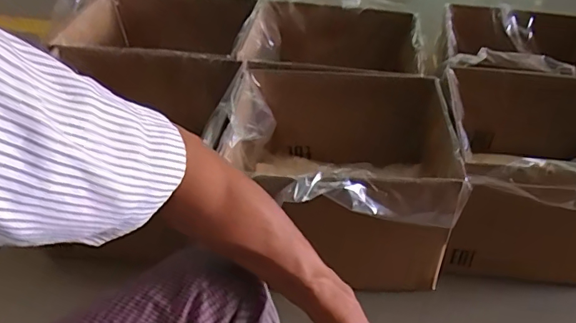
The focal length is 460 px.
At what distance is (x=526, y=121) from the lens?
1016 mm

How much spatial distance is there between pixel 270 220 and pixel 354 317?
5.06 inches

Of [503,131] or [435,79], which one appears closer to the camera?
[435,79]

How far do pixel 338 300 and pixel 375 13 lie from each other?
0.867 meters

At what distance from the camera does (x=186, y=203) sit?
0.407 metres

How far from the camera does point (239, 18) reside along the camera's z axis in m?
1.152

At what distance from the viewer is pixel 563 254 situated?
0.781m

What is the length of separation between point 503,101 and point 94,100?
911mm

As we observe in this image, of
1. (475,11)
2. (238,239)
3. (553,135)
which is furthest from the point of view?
(475,11)

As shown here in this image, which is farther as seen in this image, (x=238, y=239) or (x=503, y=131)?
(x=503, y=131)

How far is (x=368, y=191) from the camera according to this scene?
72.2 cm

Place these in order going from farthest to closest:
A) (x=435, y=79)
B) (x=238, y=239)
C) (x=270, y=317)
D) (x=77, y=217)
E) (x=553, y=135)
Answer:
(x=553, y=135)
(x=435, y=79)
(x=270, y=317)
(x=238, y=239)
(x=77, y=217)

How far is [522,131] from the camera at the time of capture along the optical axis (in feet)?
3.425

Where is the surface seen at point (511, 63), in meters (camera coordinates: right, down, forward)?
(0.469, -0.206, 0.919)

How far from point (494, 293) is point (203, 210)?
0.696 m

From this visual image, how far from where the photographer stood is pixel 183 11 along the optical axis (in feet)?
4.050

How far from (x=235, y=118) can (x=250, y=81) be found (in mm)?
156

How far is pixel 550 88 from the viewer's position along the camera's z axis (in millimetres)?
917

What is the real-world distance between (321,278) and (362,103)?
0.614 metres

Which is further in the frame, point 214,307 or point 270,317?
point 270,317

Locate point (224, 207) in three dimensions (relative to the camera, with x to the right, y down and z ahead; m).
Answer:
(-0.052, 0.040, 0.409)

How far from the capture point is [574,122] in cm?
95.5

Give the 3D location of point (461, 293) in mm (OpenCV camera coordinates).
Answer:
(348, 265, 868)
